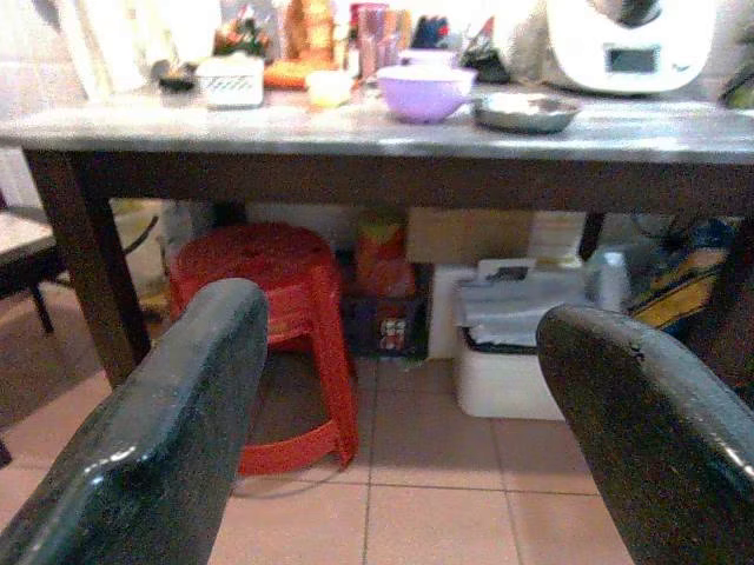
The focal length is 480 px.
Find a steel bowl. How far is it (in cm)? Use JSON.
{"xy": [514, 114], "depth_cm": 60.0}
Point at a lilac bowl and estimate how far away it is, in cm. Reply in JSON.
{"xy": [425, 105], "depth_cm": 64.7}
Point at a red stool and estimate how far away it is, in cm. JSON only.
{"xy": [284, 258], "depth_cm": 85.9}
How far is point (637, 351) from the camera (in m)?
0.074
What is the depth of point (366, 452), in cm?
104.7
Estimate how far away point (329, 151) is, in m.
0.587
